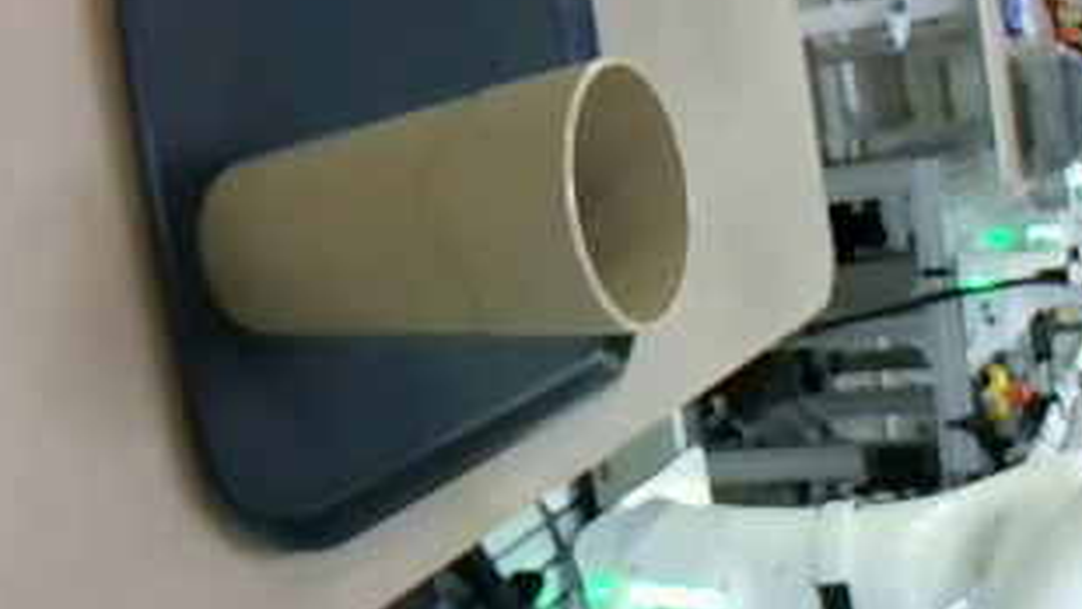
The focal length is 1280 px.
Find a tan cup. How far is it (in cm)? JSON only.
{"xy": [509, 211], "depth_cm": 36.1}
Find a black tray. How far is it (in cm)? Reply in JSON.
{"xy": [299, 1], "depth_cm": 49.0}
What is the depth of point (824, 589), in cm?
92.9
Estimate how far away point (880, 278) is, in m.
2.442
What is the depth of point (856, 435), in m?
2.607
